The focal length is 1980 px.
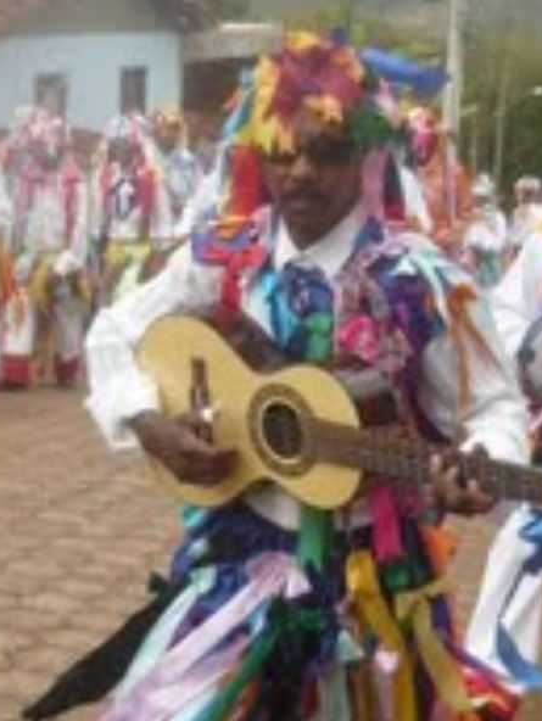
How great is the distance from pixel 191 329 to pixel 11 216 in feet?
29.4

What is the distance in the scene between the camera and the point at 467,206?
40.2 ft

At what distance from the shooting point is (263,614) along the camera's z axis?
12.0 ft

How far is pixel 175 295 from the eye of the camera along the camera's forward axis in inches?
153

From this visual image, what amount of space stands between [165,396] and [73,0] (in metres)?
24.2

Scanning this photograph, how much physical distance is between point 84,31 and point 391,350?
24.8 metres

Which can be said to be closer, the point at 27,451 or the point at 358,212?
the point at 358,212

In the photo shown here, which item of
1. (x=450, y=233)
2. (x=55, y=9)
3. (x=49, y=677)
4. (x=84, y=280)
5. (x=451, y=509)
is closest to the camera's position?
(x=451, y=509)

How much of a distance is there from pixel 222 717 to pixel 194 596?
261mm

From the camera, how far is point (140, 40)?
2901 centimetres

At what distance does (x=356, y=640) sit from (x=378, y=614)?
64 mm

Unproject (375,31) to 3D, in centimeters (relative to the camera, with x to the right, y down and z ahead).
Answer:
(24, -75, 451)

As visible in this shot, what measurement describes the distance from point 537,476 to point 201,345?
77cm

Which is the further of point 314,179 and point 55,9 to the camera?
point 55,9

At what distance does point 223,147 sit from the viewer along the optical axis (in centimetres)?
397

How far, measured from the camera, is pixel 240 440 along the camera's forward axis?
12.0ft

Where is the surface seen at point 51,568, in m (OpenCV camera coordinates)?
(-0.80, 0.76, 7.27)

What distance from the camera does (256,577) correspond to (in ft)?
12.1

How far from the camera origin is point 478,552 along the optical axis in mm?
7988

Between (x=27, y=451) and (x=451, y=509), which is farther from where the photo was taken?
(x=27, y=451)

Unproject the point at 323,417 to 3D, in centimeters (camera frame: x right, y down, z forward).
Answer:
(9, 10, 350)

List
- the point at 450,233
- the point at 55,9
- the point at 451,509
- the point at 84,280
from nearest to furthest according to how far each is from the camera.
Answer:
the point at 451,509, the point at 450,233, the point at 84,280, the point at 55,9

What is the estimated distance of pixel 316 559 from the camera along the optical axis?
3627 millimetres
